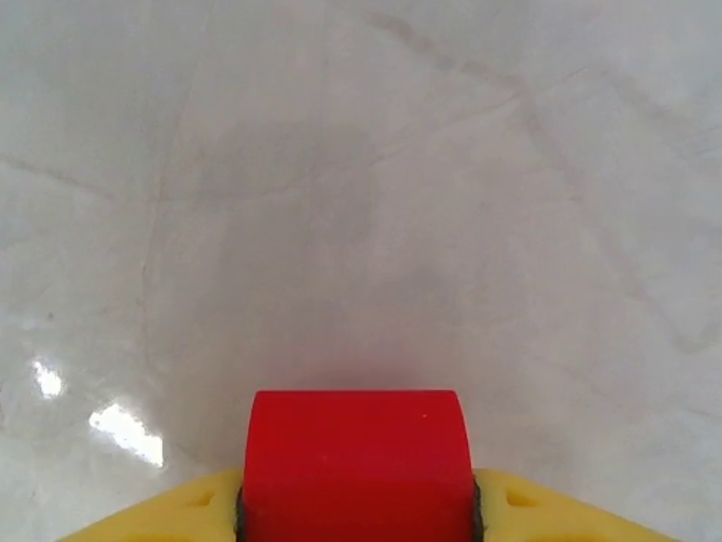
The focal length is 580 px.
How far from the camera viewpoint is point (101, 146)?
0.093 metres

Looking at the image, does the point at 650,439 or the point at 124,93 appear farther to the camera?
the point at 650,439

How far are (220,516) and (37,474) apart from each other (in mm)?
47

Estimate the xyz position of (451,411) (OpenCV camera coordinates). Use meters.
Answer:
(0.014, 0.021, 0.087)

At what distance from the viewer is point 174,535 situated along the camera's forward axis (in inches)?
2.68

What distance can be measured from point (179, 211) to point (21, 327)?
3.3 cm

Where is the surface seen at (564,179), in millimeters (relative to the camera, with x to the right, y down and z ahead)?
(36, -16, 103)

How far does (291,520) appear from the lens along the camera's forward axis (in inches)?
2.92

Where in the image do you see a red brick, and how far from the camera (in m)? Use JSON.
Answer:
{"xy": [353, 462], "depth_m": 0.077}

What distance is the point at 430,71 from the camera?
0.098 metres

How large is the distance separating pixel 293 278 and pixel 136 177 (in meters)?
0.030

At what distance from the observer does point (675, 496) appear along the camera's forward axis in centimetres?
11.6

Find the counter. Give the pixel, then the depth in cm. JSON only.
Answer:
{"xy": [363, 152], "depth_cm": 9.8}

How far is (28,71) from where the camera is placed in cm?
9.0

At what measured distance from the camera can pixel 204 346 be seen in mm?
99

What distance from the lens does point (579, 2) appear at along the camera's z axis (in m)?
0.099
